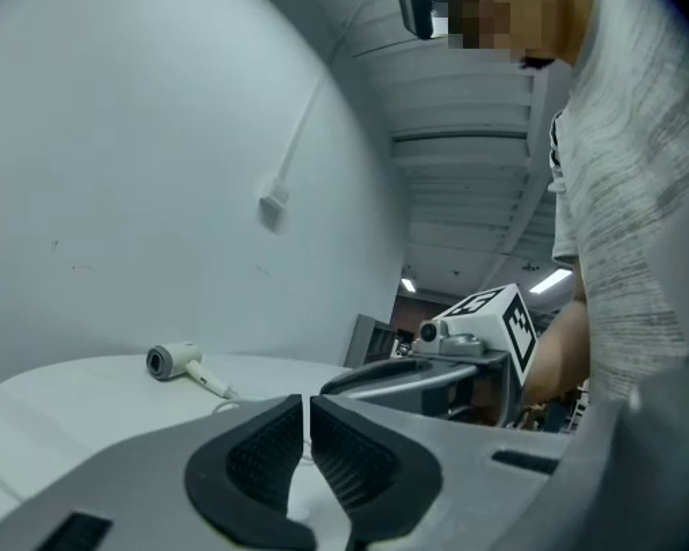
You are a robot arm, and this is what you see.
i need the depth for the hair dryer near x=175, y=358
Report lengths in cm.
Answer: roughly 30.1 centimetres
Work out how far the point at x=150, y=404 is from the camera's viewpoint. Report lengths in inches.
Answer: roughly 8.0 inches
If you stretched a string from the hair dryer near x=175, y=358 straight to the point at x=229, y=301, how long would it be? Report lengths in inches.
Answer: roughly 10.8 inches
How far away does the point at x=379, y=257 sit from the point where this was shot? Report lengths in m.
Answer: roughly 1.666 metres
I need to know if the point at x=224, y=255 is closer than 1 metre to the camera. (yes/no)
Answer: yes
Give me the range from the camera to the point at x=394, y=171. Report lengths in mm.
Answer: roughly 1776 millimetres
